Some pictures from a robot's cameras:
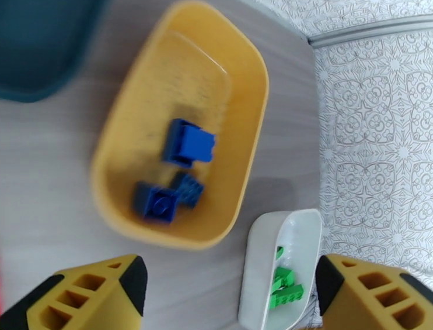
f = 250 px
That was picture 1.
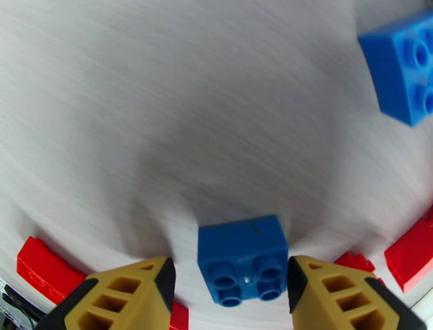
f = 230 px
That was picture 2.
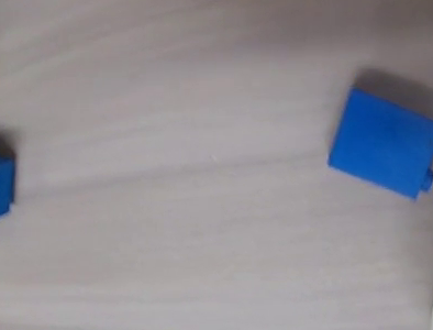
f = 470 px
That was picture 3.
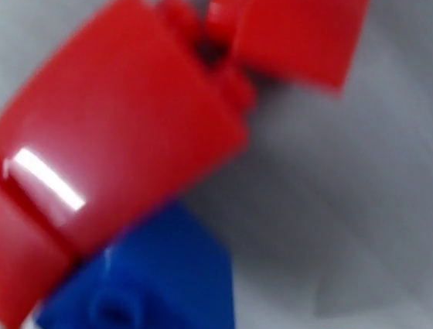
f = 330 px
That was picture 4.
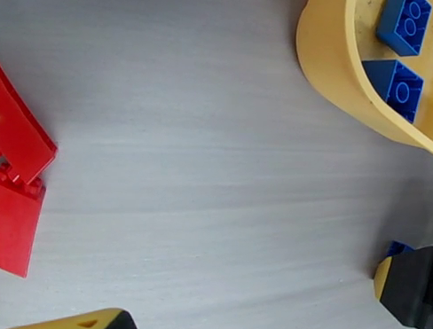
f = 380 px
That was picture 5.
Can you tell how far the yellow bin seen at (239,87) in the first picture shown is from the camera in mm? The depth is 320 mm.
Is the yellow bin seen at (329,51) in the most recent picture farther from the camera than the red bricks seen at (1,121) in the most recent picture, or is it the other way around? The yellow bin is more distant.
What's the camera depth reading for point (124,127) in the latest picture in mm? 192 mm or so.
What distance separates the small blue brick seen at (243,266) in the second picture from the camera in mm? It's roughly 69 mm from the lens.
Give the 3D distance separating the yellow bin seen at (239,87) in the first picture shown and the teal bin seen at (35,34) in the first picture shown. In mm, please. roughly 268 mm
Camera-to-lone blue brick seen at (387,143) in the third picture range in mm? The depth is 164 mm.
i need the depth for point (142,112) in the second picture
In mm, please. Looks like 66 mm.
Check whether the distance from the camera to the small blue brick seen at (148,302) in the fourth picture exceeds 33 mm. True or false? True
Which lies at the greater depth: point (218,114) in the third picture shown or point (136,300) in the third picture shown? Farther: point (136,300) in the third picture shown
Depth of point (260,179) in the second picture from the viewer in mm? Maybe 79 mm.
